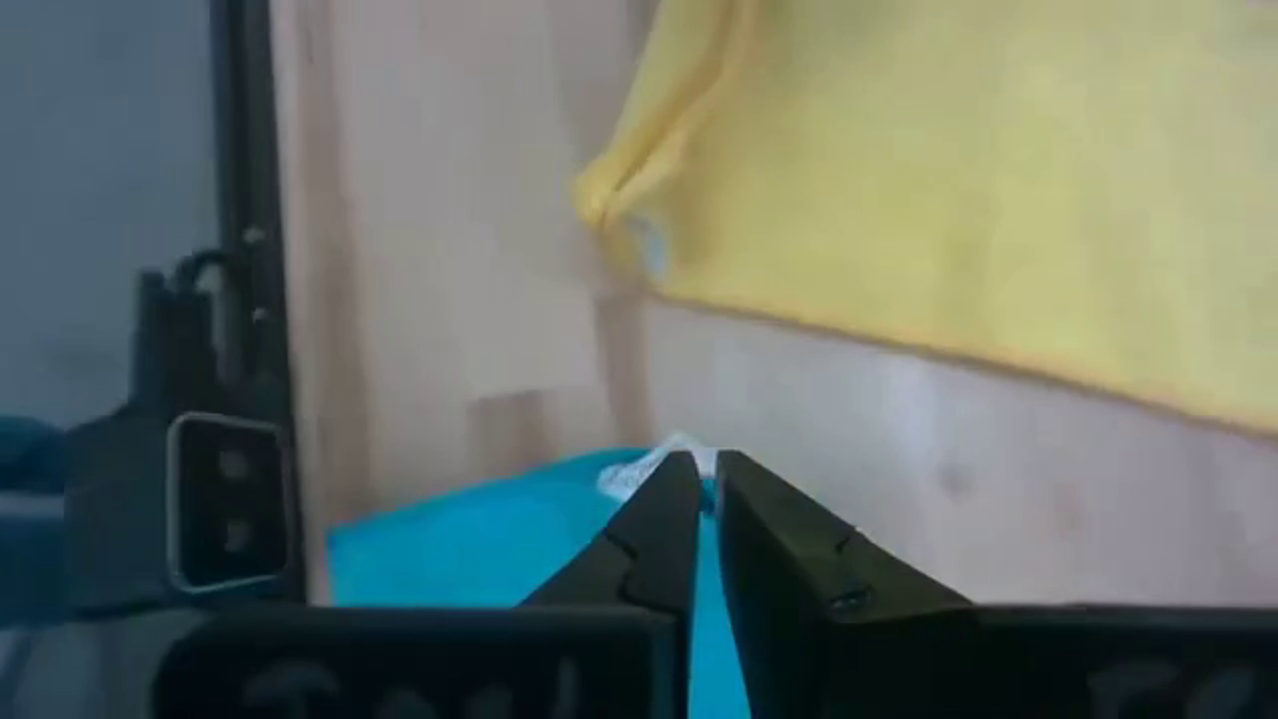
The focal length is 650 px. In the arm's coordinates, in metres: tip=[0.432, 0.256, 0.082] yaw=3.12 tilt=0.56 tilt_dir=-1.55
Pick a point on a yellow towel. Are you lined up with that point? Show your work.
Yellow towel: pixel (961, 178)
Where the gripper would land: (681, 482)
Error right in the picture ≈ 0.100 m
Error up in the picture ≈ 0.105 m
Picture right, in the arm's axes = (cos(yaw), sin(yaw)) = (cos(3.12), sin(3.12)) = (-1.000, 0.022)
Picture up, in the arm's axes = (-sin(yaw), cos(yaw)) = (-0.022, -1.000)
Move = error right × picture right + error up × picture up = 0.100 × (-1.000, 0.022) + 0.105 × (-0.022, -1.000) = (-0.102, -0.103) m
New position = tip + move = (0.432, 0.256) + (-0.102, -0.103) = (0.330, 0.153) m
Length of the move = √((-0.102)² + (-0.103)²) = 0.145 m
Lined up (within 0.02 m)? 0.145 ≥ 0.02, so no
